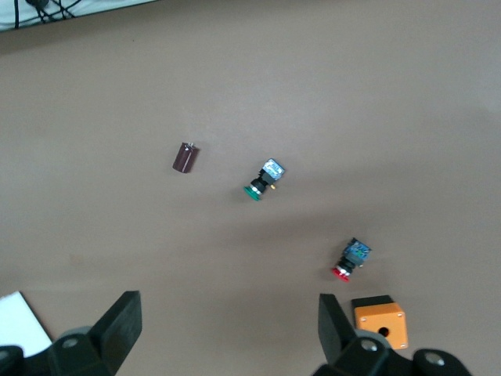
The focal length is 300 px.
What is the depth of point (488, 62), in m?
0.52
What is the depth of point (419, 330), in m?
0.59
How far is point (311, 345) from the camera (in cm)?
61.4
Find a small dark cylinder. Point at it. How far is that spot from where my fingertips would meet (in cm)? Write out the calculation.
Where the fingertips would meet: at (232, 299), depth ≈ 16.4 cm
Small dark cylinder: at (186, 156), depth ≈ 55.2 cm
Ahead = object depth - fingertip depth = 55.2 - 16.4 = 38.8 cm
Right of the fingertips ≈ -10.9 cm
Down from the fingertips ≈ -12.0 cm
Total distance = √(ahead² + right² + down²) = √(38.8² + (-10.9)² + (-12.0)²) = 42.1 cm
